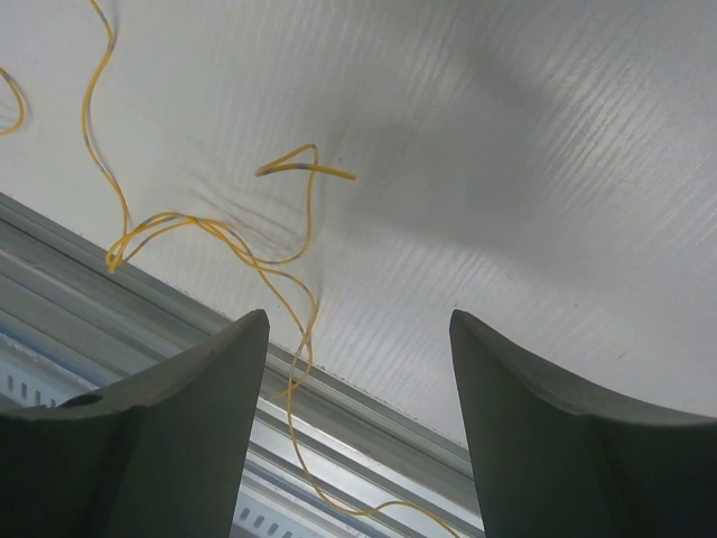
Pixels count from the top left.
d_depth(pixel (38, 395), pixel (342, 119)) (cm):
12.3
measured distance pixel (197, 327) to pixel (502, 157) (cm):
18.2
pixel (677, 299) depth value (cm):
18.1
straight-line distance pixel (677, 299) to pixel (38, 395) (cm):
38.9
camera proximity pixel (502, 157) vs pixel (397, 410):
pixel (502, 157)
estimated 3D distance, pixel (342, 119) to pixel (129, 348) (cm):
19.1
